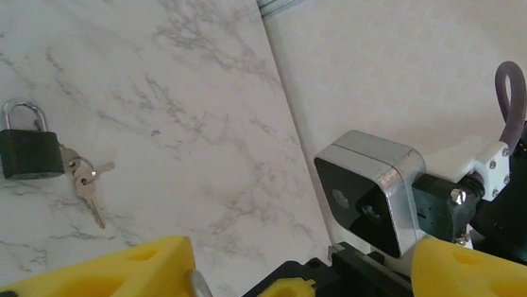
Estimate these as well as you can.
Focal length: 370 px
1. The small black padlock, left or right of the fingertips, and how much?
left: 16.3 centimeters
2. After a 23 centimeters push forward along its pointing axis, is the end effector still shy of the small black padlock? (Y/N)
N
